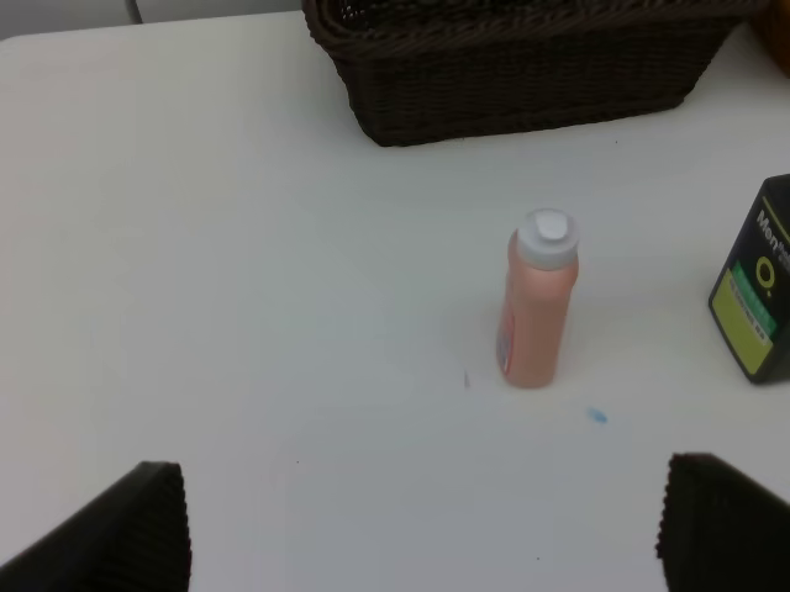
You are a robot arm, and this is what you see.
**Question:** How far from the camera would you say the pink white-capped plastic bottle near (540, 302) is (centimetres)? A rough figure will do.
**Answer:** approx. 36 cm

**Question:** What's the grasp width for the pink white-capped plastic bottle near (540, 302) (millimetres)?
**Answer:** approx. 31 mm

